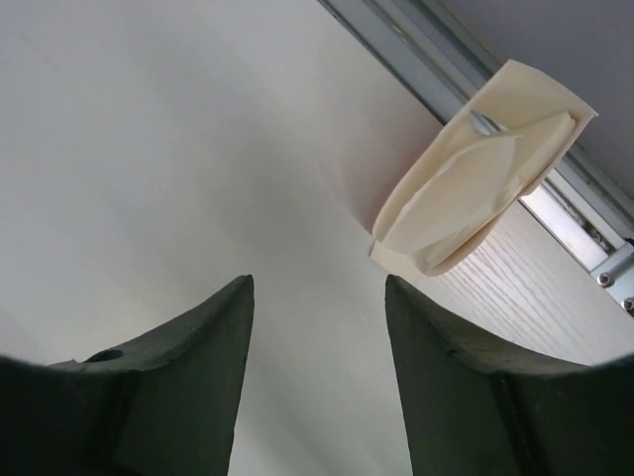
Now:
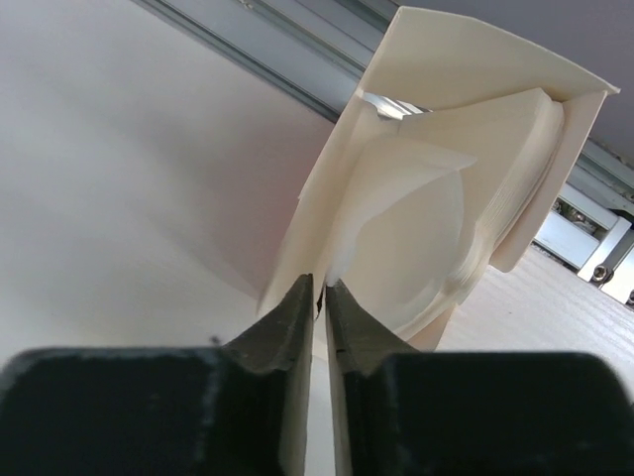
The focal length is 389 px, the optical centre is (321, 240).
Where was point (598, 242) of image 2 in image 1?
[608, 256]
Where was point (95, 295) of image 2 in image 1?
[261, 194]
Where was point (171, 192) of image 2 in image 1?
[330, 143]
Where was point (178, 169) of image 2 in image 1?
[339, 129]
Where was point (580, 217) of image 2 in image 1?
[598, 237]
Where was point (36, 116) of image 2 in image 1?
[265, 78]
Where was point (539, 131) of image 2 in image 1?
[560, 130]
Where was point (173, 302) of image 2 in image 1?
[308, 212]
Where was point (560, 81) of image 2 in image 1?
[575, 108]
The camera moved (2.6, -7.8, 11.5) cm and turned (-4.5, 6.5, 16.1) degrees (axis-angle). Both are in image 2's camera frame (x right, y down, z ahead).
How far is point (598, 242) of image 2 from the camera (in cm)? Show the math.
Same point in image 1: (608, 256)
Lens distortion: small
Without the rotation = (608, 256) rotated by (4.5, -6.5, -16.1) degrees = (537, 157)
Shift in y = 157 − 242 = -85 px
Pixels from centre = 157 − 240 = -83 px
Depth = (focal length × move down − pixels from centre × move ahead) ÷ shift = (389 × (-7.8) − (-83) × 11.5) ÷ (-85) = (-3034.2 − (-954.5)) ÷ (-85) = -2079.7 ÷ (-85) = 24.5 cm
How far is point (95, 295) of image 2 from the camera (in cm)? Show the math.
Same point in image 1: (261, 194)
Lens distortion: small
Without the rotation = (261, 194) rotated by (4.5, -6.5, -16.1) degrees = (199, 187)
Shift in y = 187 − 295 = -108 px
Pixels from centre = 187 − 240 = -53 px
Depth = (focal length × move down − pixels from centre × move ahead) ÷ shift = (389 × (-7.8) − (-53) × 11.5) ÷ (-108) = (-3034.2 − (-609.5)) ÷ (-108) = -2424.7 ÷ (-108) = 22.5 cm
